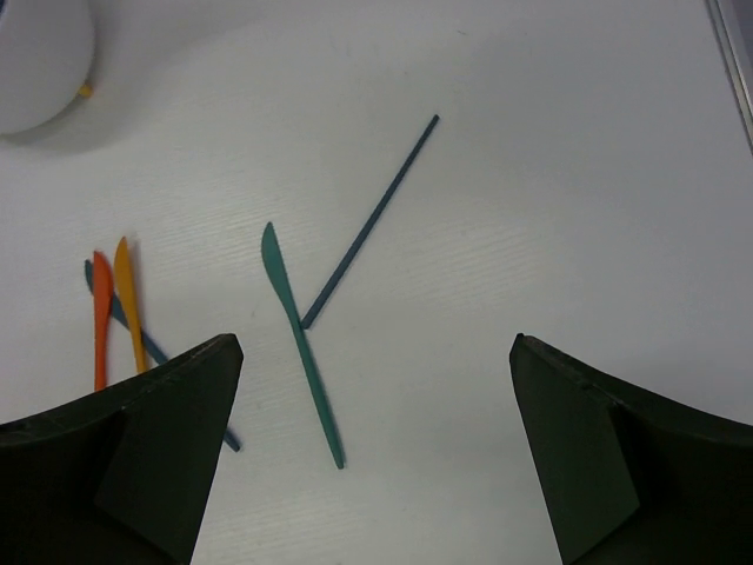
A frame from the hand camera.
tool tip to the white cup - 12.4 inches
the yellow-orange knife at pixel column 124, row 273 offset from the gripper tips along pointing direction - 5.9 inches
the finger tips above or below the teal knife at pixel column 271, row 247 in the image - below
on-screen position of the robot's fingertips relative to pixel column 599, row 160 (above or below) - below
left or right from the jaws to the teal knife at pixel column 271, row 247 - left
